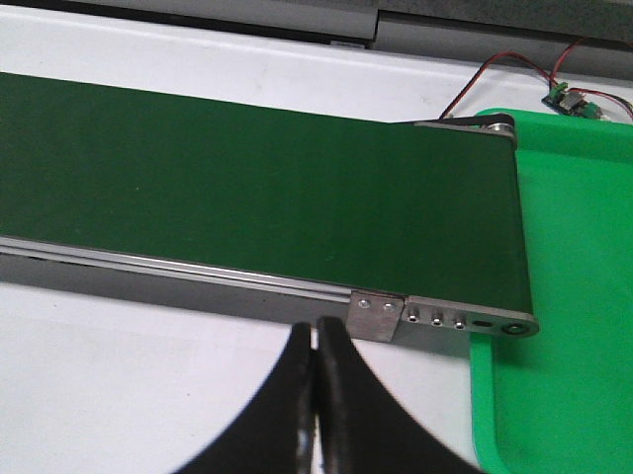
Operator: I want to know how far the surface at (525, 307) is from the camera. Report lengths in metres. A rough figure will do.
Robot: 0.29 metres
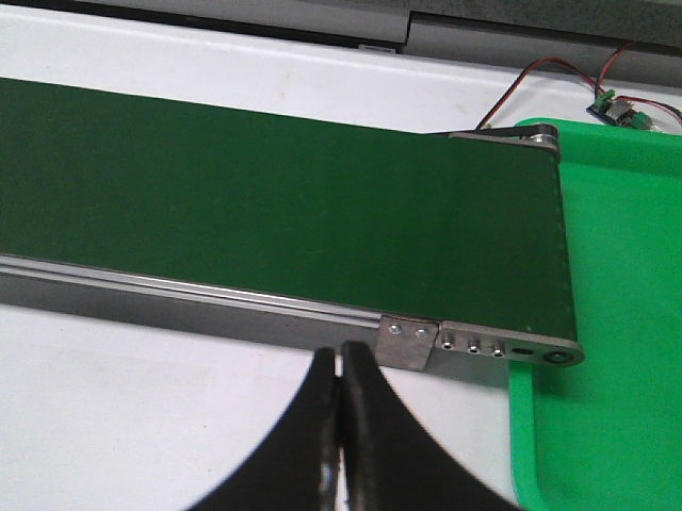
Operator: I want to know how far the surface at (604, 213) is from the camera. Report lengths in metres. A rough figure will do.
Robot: 0.43 metres
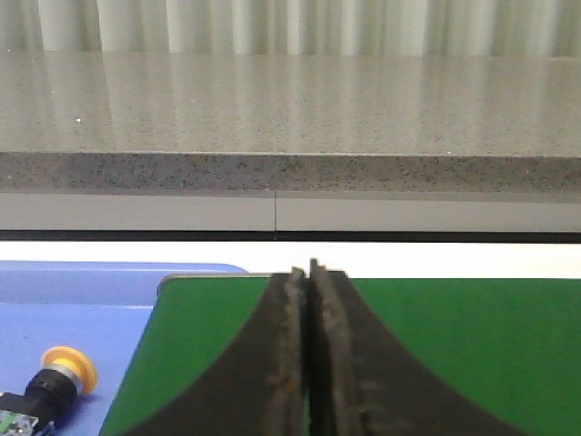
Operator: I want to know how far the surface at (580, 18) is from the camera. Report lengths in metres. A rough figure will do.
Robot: 0.99 metres
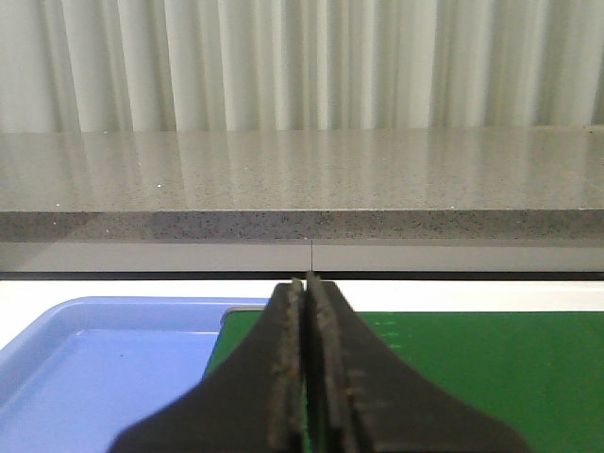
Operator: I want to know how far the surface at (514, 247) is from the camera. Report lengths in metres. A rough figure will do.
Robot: 0.57 metres
